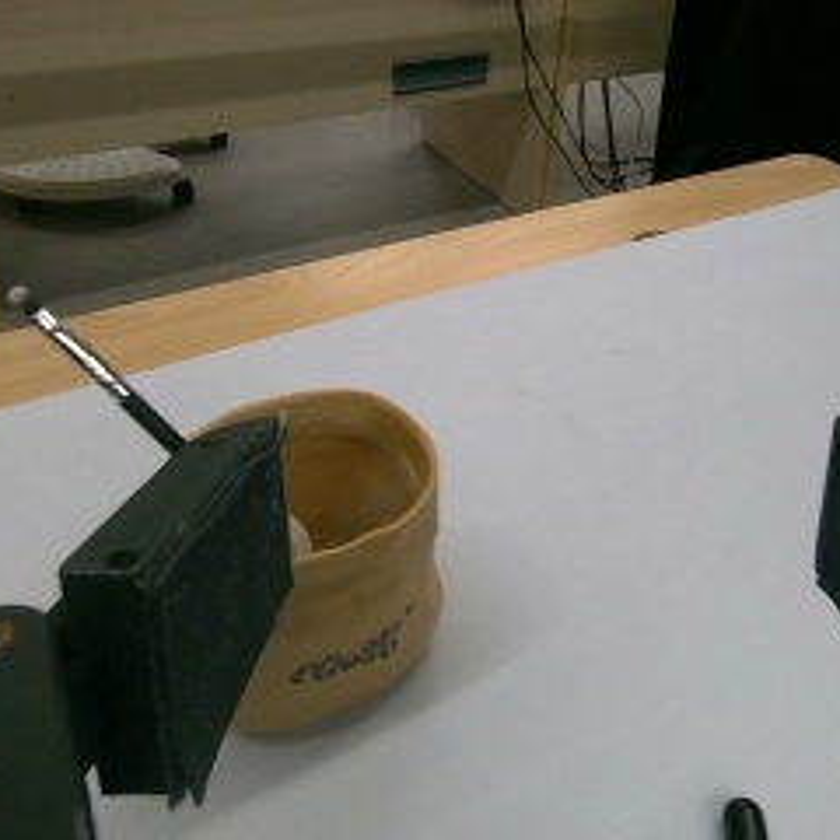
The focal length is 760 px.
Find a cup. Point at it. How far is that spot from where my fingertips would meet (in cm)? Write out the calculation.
Where the fingertips would meet: at (541, 471), depth ≈ 11.4 cm
Cup: at (351, 558), depth ≈ 19.6 cm
Forward = object depth - fingertip depth = 19.6 - 11.4 = 8.2 cm
Right of the fingertips ≈ -4.2 cm
Down from the fingertips ≈ 2.8 cm
Straight-line distance = √(forward² + right² + down²) = √(8.2² + (-4.2)² + 2.8²) = 9.6 cm
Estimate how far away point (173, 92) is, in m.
1.274
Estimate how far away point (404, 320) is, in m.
0.408
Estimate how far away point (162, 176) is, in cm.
170.1
